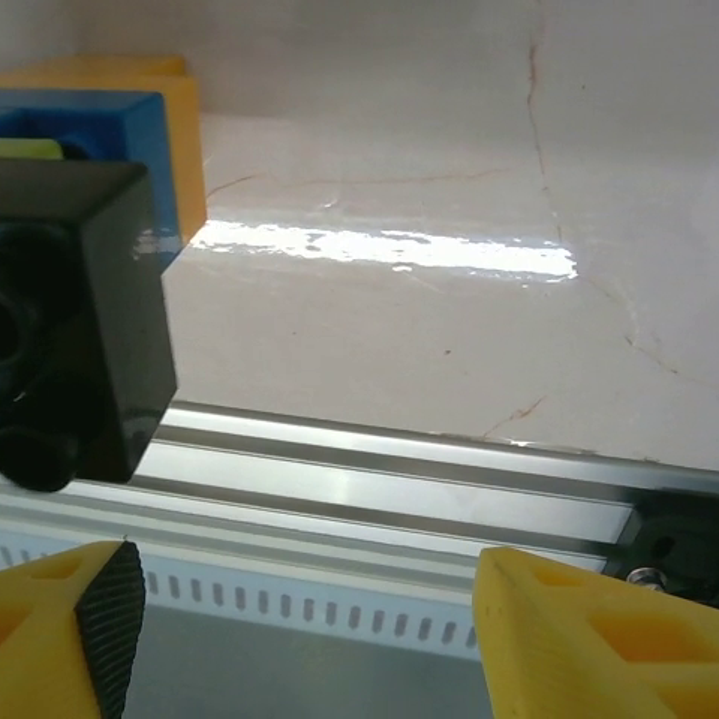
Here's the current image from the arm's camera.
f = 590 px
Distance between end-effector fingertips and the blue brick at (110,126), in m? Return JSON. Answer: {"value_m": 0.077}
